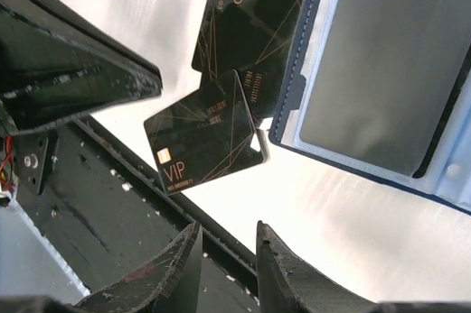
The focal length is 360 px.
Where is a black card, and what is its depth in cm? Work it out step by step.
Position in the image: (204, 140)
Opposite edges: (188, 96), (217, 178)
Apparent span = sqrt((217 - 188)**2 + (178 - 96)**2) = 87 px
Physical span ~ 5.3 cm
Depth = focal length * physical span / apparent span = 360 * 5.3 / 87 = 21.9 cm
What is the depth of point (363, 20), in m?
0.14
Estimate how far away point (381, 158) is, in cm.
14.5
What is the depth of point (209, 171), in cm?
21.6
